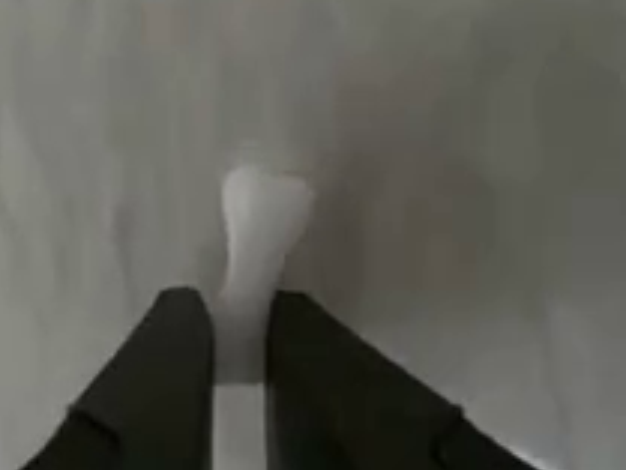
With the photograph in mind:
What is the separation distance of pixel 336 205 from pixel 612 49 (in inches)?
1.26

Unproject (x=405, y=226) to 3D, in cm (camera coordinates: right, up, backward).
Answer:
(1.0, 0.1, -10.9)

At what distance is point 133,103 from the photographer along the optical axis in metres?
0.104

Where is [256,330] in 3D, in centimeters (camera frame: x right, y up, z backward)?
(-0.6, -0.9, -9.7)

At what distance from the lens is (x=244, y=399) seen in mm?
95

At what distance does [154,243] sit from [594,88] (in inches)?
1.94

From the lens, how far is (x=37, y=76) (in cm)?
10.3

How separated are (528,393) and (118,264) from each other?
0.158 ft

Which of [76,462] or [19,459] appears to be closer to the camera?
[76,462]

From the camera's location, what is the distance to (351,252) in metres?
0.110

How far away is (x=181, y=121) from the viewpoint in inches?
4.13

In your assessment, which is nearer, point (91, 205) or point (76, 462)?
point (76, 462)

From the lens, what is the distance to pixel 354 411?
0.078 metres

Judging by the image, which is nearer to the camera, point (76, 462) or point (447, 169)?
point (76, 462)

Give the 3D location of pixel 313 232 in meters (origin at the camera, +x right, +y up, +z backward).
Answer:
(0.000, 0.000, -0.109)

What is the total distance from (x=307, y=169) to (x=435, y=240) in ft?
0.052

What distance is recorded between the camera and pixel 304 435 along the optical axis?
0.266 ft

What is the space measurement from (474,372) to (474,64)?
35 millimetres

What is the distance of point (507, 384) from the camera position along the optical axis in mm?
114

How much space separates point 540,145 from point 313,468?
4.5 centimetres

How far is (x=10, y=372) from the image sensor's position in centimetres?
11.4
